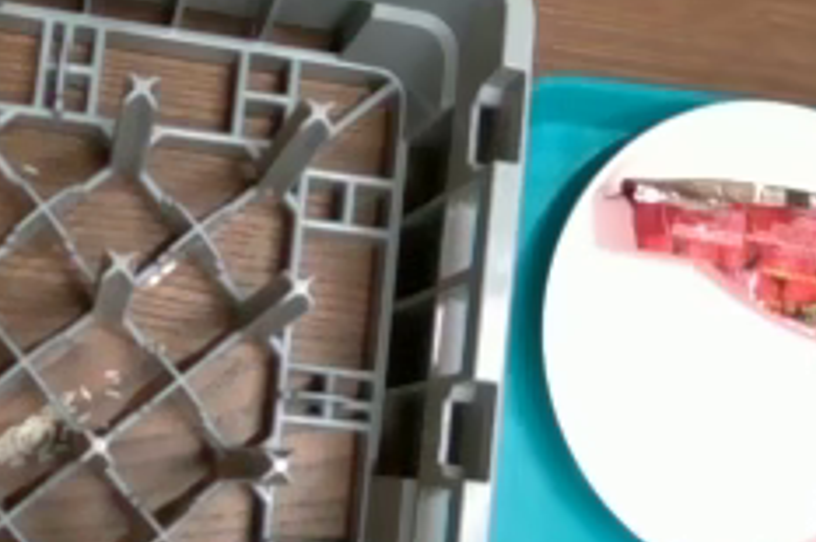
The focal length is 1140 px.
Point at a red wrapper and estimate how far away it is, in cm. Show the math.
Pixel: (810, 250)
Edge pixels: (757, 305), (774, 187)
Size in the image = sqrt((774 - 757)**2 + (305 - 187)**2) = 119 px
Real size ~ 4.6 cm
Distance = focal length * real size / size in the image = 1140 * 4.6 / 119 = 44.1 cm
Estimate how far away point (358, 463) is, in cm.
41.0
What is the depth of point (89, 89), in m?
0.406
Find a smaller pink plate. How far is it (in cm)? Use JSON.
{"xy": [772, 442], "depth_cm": 44.8}
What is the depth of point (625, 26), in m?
0.459
